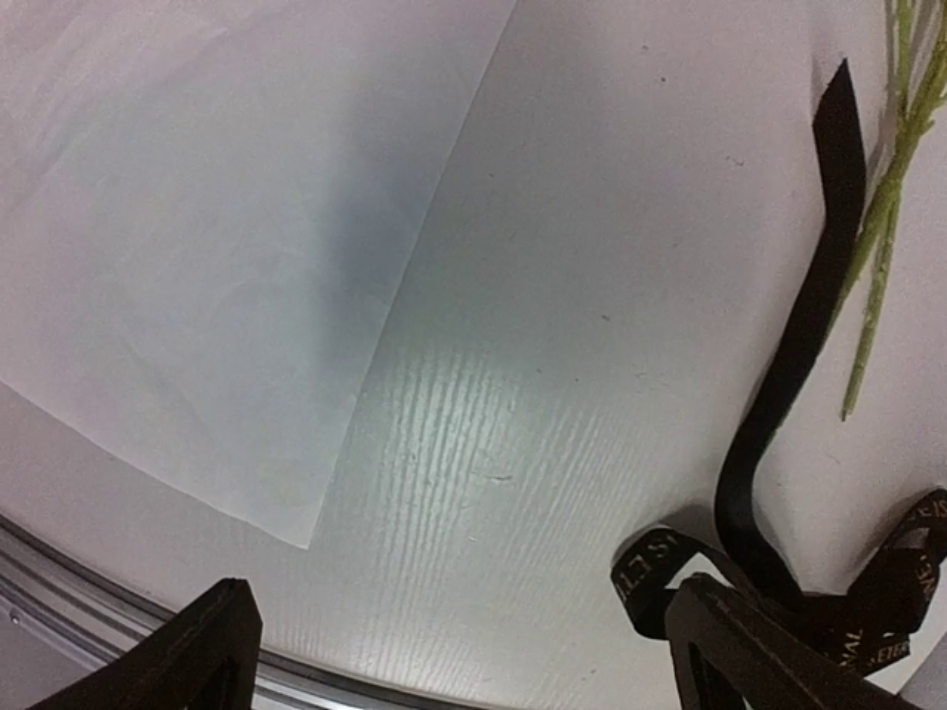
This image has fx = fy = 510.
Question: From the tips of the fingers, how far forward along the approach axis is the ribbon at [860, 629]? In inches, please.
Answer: 1.6 inches

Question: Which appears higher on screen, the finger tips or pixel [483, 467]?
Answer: Pixel [483, 467]

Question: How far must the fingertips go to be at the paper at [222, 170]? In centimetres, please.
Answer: 17.1 centimetres

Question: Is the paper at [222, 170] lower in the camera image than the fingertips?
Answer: No

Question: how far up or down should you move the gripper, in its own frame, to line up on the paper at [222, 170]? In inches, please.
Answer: Up 2.9 inches

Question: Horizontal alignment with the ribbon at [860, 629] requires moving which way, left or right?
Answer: Right

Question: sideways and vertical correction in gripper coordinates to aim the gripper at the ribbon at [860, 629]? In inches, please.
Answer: Right 8.2 inches, down 4.9 inches

